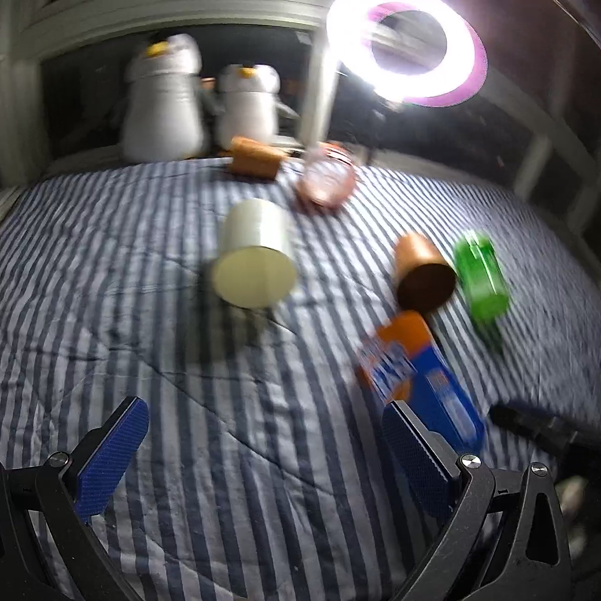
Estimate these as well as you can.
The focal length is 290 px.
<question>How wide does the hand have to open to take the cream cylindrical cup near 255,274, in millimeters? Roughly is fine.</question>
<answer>~66 mm</answer>
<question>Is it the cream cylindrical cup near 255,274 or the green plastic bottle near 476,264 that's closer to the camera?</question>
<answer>The cream cylindrical cup</answer>
